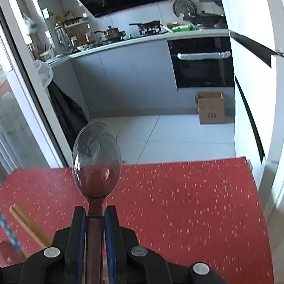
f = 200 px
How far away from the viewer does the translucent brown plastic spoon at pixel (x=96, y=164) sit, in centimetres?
Around 11.7 cm.
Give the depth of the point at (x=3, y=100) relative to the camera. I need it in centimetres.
Around 63.8 cm.
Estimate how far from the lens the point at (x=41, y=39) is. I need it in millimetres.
Around 1981 mm.
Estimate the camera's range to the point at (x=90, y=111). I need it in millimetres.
Around 2238 mm.
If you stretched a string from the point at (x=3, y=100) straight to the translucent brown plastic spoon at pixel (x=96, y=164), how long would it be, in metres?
Around 0.738 m.
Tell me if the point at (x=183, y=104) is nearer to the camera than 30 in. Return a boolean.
False
